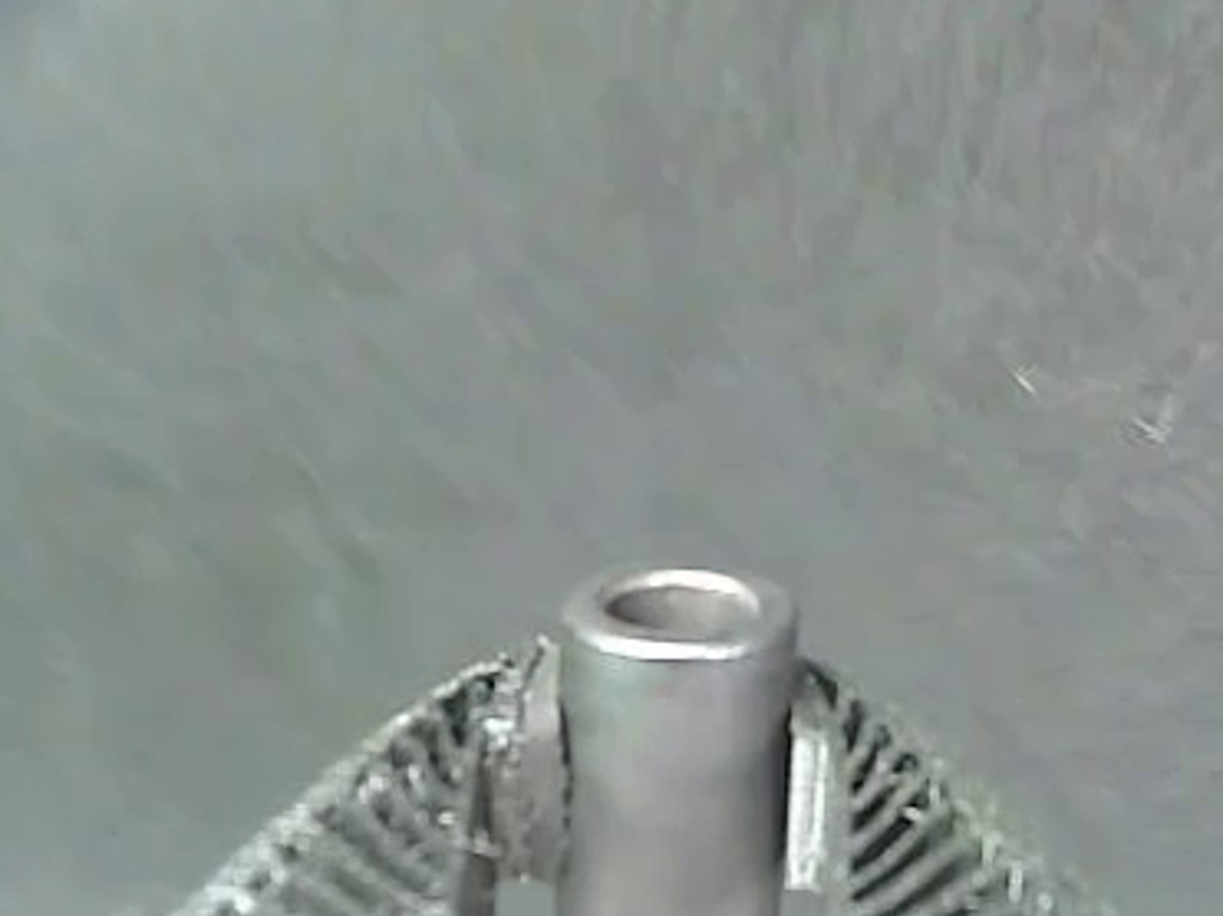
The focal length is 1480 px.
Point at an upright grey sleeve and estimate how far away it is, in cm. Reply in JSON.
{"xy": [670, 805], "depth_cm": 12.2}
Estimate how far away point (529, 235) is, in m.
0.200
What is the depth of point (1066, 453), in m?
0.209
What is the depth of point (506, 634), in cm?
20.8
